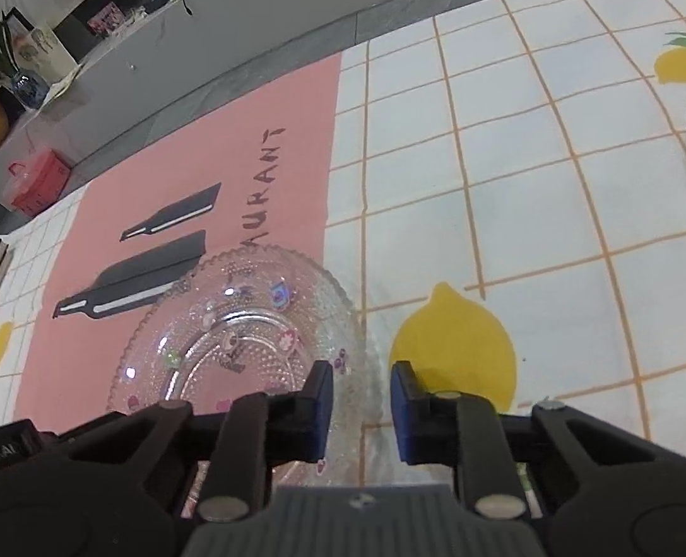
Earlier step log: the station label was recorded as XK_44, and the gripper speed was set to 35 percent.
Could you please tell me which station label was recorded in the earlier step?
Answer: The recorded station label was XK_44.
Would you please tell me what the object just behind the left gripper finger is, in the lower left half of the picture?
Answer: A clear glass plate
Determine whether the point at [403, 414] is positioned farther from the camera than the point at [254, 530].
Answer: yes
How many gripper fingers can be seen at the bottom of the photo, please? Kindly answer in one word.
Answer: Two
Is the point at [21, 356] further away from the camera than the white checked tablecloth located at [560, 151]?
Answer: yes
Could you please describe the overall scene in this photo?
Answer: A dark two-fingered gripper is held over a table covered with a cloth that has a white checked area and a pink area with printed dark bottles and lettering. A clear, patterned glass dish rests on the cloth, partly behind the gripper. A grey surface and a few other items, including a small red container, are visible at the upper left.
